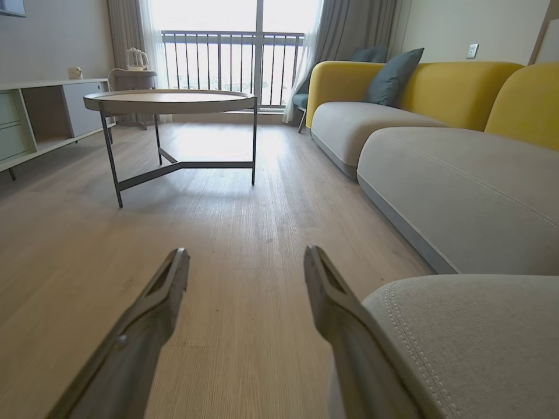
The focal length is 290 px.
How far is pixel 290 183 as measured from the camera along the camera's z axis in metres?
1.603

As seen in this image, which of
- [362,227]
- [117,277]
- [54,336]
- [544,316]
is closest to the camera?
[544,316]

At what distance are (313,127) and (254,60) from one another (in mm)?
1411

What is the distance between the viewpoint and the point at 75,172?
162.8 centimetres

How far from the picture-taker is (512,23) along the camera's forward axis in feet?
5.358

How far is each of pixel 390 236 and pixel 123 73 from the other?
2767mm

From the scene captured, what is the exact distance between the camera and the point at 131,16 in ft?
8.915

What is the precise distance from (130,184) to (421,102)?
1.785m

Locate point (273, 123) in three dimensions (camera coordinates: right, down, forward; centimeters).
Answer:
(-7.2, -99.3, 330.2)

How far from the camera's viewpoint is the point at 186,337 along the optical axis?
2.178 feet

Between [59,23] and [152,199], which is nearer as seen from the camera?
[152,199]

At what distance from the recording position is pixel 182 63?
316.8 cm

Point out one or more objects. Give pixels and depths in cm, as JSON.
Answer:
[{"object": "seat", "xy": [488, 198], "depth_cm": 71.3}, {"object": "round side table", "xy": [171, 102], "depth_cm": 104.4}]

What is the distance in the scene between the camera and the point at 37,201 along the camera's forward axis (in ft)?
4.100

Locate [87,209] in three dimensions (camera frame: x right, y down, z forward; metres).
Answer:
(-0.873, 0.002, 1.204)

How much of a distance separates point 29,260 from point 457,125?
1.966 m

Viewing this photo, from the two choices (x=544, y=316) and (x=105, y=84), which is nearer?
(x=544, y=316)

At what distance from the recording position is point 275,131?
2.889m
